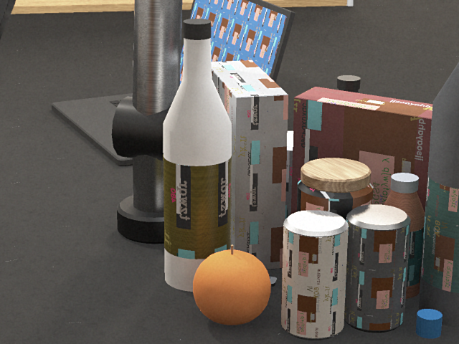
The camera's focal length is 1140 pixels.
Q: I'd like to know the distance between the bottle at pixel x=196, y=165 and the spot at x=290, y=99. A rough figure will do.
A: 0.8 m
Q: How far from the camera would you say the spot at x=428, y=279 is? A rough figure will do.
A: 1.2 m
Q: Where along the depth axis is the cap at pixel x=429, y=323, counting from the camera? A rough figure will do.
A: 1.2 m
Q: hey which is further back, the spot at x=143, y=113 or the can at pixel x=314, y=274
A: the spot at x=143, y=113
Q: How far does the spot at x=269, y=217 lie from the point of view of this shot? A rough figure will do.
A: 1.3 m
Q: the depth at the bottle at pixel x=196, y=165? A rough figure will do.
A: 1.2 m
